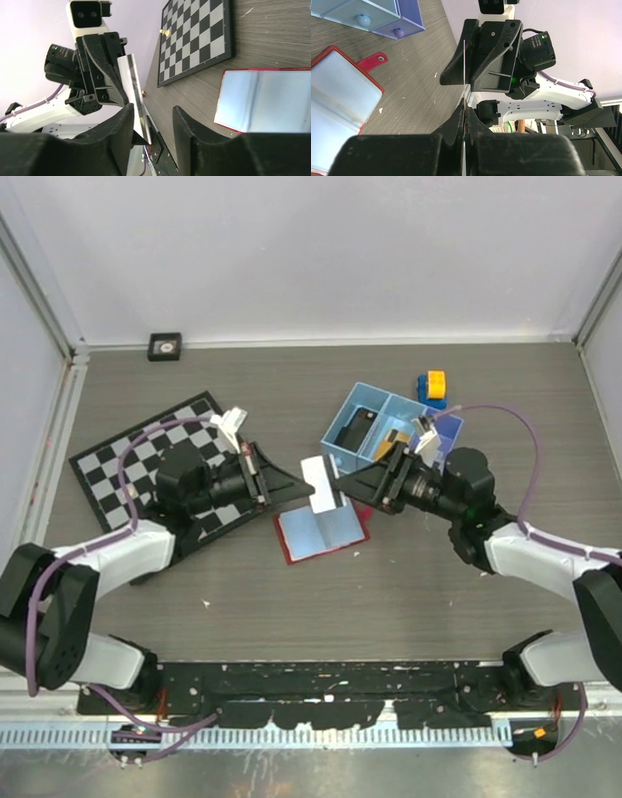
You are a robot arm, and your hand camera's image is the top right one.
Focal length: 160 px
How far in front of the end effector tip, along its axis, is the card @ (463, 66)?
7.8cm more.

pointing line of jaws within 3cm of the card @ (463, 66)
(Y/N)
Y

